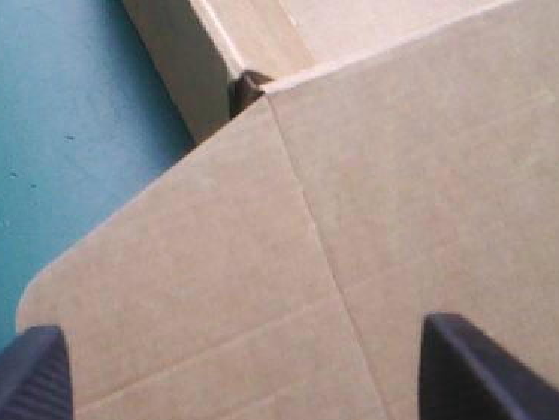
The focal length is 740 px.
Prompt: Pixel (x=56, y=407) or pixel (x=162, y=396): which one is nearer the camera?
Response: Pixel (x=56, y=407)

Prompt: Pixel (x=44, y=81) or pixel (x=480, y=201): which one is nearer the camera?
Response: Pixel (x=480, y=201)

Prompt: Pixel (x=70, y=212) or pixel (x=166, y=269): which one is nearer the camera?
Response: Pixel (x=166, y=269)

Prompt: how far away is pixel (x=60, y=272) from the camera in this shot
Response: About 22.9 cm

